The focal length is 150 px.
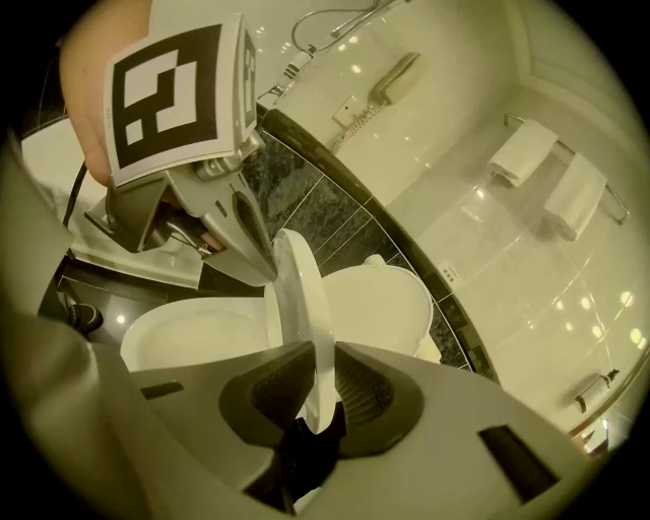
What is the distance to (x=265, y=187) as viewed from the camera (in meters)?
0.439

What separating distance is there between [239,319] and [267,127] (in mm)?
562

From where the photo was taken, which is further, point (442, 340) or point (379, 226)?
point (379, 226)

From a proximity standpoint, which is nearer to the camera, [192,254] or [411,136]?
[411,136]

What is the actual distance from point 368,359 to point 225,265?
11.8cm

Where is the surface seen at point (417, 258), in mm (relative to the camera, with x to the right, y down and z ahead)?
(346, -27, 526)

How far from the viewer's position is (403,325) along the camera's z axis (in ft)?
1.118

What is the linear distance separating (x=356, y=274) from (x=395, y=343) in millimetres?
216

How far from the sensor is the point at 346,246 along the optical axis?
789 millimetres

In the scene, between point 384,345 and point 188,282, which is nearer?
point 384,345

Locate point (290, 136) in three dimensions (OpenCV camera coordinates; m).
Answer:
(-0.096, -0.354, 0.342)

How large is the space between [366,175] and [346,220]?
21.7 cm

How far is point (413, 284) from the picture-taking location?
358 mm

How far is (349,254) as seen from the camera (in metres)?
0.766

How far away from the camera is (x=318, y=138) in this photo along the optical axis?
1.209 ft

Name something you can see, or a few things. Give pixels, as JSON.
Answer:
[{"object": "bowl", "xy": [188, 334]}, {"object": "toilet seat", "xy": [301, 310]}]

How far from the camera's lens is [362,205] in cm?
62.8

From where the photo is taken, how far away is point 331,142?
387 millimetres
